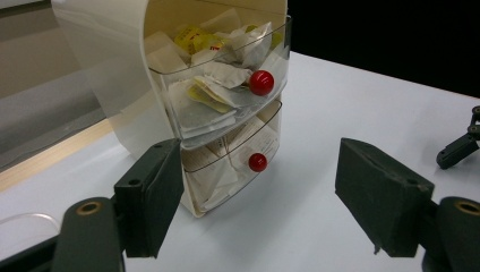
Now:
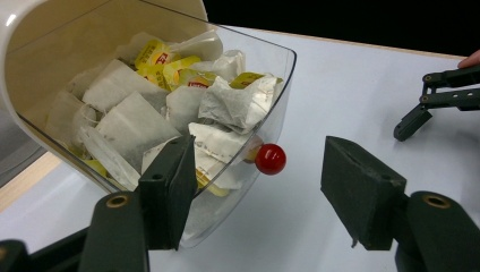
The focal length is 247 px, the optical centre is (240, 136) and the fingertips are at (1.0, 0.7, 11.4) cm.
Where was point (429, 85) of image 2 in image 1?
[478, 118]
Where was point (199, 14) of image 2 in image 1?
[278, 9]
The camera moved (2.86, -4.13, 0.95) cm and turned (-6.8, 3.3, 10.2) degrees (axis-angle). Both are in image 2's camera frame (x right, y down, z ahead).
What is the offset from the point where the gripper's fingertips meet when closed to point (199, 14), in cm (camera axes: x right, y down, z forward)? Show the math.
Same point in image 1: (278, 9)
Lens distortion: small
With the camera's turn undone = (278, 9) rotated by (6.8, -3.3, -10.2) degrees = (239, -34)
Disparity in y = -34 − 14 = -48 px
Pixels from centre = -34 − 136 = -170 px
Depth = (focal length × move down − pixels from centre × move ahead) / disparity = (247 × (-4.13) − (-170) × 0.95) / (-48) = (-1020.11 − (-161.5)) / (-48) = -858.61 / (-48) = 17.9 cm
Right of the camera = (x − centre x) × depth / focal length = (199 − 240) × 17.9 / 247 = -3.0 cm
Down from the camera = (y − centre y) × depth / focal length = (14 − 136) × 17.9 / 247 = -8.8 cm
Offset = (right, down, depth) − fingertips = (-3.0, -8.8, 17.9) − (1.0, 0.7, 11.4) = (-4.0, -9.5, 6.5) cm
Between the fingers? no
